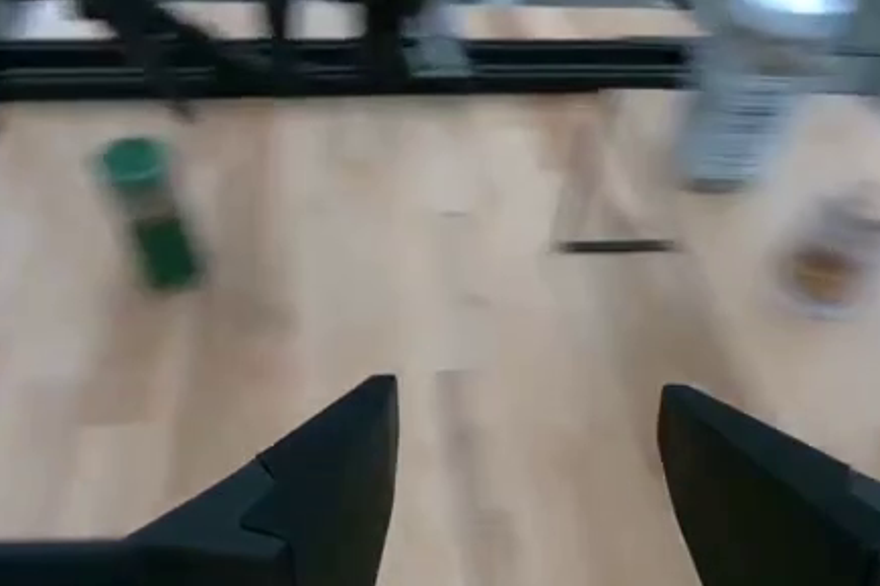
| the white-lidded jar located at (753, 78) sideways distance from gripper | right: 12.6 cm |
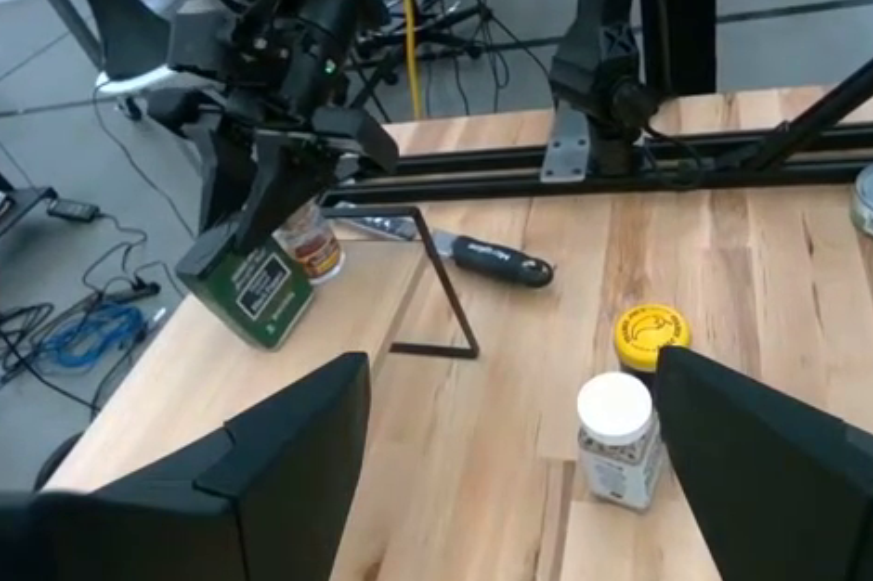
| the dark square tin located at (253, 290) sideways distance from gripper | left: 15.4 cm |
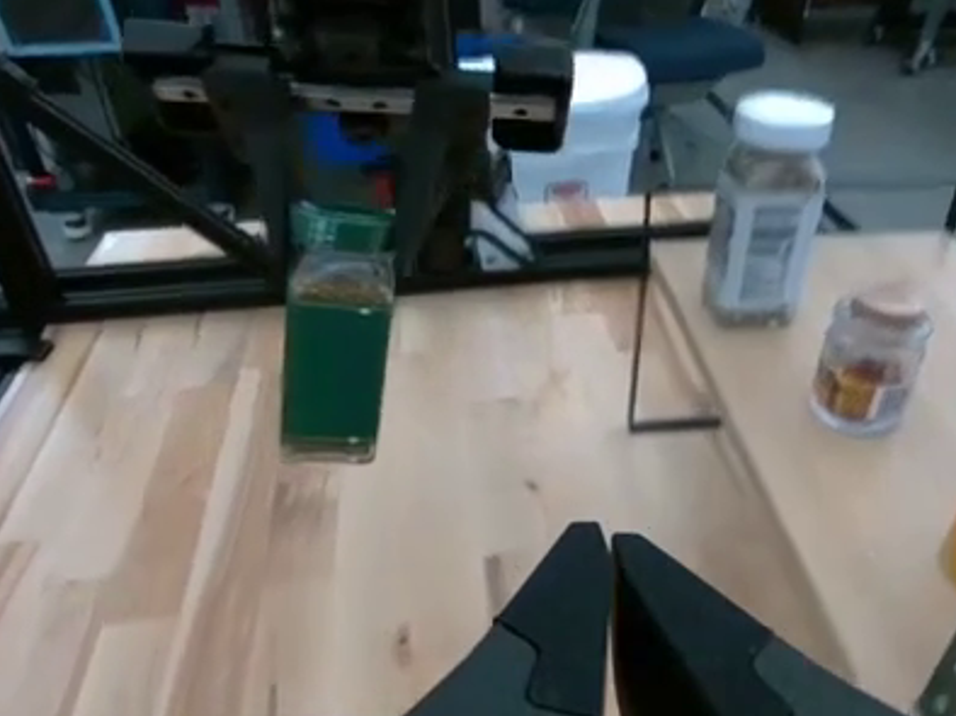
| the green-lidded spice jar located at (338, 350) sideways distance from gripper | left: 9.2 cm |
